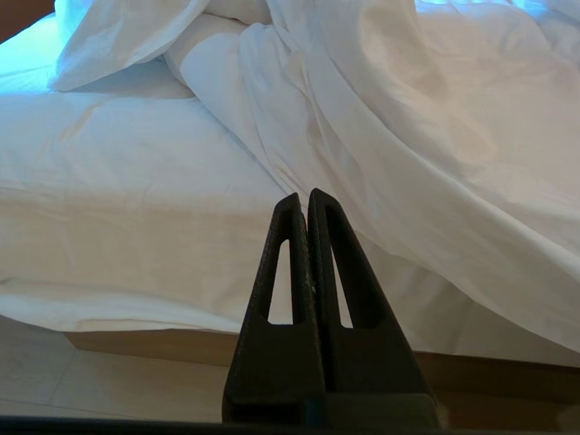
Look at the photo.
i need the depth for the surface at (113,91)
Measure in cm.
59.7 centimetres
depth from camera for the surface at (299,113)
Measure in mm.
396 millimetres
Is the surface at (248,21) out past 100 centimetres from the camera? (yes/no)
no
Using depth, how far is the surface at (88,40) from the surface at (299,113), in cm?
36.5 centimetres
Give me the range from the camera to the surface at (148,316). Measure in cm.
59.3 centimetres
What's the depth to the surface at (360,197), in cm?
37.0 centimetres
